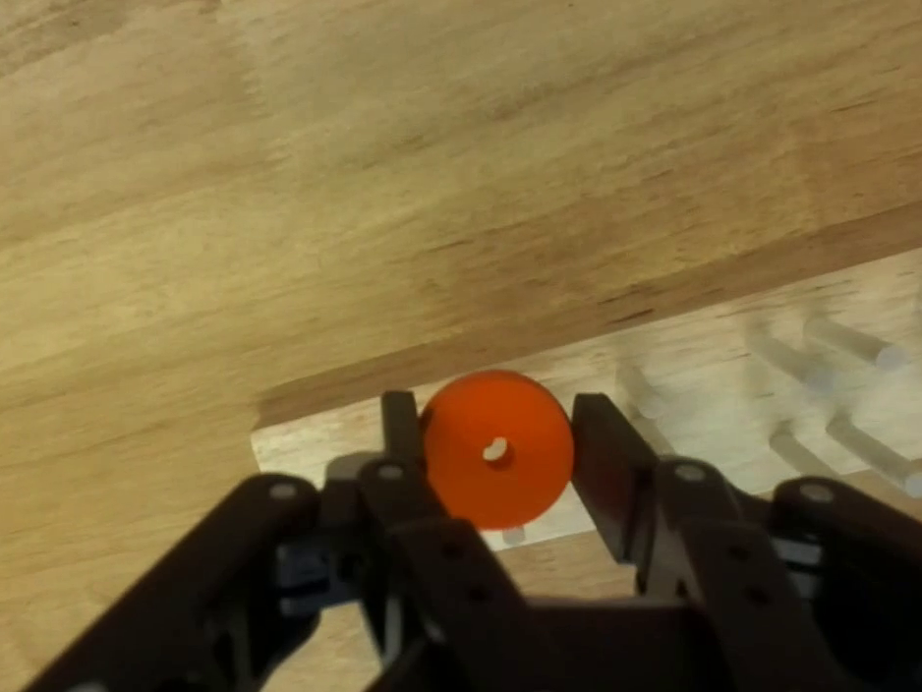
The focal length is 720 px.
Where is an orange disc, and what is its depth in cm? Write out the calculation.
Location: (498, 440)
Edges: (489, 370), (509, 526)
Apparent size = √((509 − 489)² + (526 − 370)²) = 157 px
True size ≈ 3.6 cm
Distance from the camera = focal length × true size / apparent size = 720 × 3.6 / 157 = 16.5 cm
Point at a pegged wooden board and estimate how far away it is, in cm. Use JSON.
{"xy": [729, 399], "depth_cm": 19.2}
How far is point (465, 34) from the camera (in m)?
0.191
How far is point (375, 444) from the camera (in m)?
0.208
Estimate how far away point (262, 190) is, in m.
0.208
